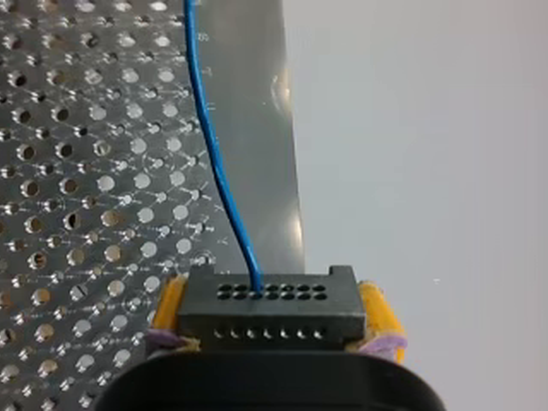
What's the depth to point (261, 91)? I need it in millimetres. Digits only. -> 311
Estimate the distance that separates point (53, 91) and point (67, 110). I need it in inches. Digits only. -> 0.5
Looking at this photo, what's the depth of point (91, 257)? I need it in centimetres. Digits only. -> 28.9
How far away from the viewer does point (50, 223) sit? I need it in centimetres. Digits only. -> 28.5
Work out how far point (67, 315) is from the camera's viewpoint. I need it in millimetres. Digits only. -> 286
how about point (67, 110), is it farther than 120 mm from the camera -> yep
